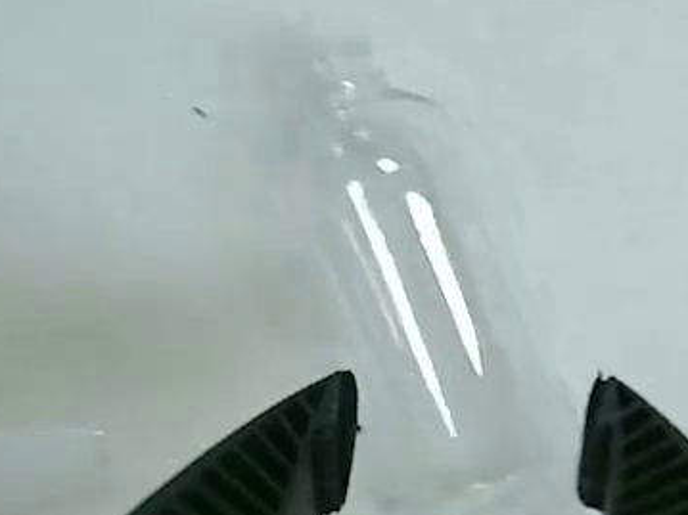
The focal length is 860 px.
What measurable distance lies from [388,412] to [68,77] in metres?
0.10

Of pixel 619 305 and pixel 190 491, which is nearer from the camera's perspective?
pixel 190 491

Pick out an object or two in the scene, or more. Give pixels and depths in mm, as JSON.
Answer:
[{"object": "bare bottle", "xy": [412, 276], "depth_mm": 200}]

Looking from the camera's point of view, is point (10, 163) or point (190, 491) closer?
point (190, 491)

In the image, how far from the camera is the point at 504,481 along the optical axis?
204mm

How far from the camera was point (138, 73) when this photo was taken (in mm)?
196

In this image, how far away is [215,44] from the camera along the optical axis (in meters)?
0.20

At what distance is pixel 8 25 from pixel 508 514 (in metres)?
0.16

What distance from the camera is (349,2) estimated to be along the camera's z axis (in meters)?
0.20

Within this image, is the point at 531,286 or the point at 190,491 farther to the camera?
the point at 531,286

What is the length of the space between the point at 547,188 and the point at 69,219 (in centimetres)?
10.7

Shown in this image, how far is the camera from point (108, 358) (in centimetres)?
20.0

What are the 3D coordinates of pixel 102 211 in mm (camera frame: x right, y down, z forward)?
(-53, -10, 198)

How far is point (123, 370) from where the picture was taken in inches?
7.90

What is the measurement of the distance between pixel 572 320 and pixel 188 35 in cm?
10.8

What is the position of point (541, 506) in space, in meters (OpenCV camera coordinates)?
(0.048, 0.061, 0.205)

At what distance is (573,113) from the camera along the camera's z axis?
0.20 meters

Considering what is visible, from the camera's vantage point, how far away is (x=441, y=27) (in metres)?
0.20
